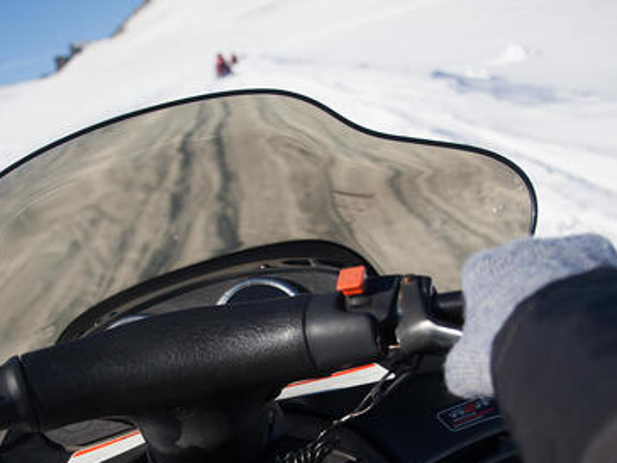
- length the black handlebar grip please
[inches]
- 11.6 in, roughly.
- What's the camera's distance to the gray glove seen at column 507, row 292 in inches?
- 17.0 in.
- Using depth, how far is the gray glove seen at column 507, row 292 from the coiled wire seen at column 307, row 451 in inches?
- They're about 10.0 in apart.
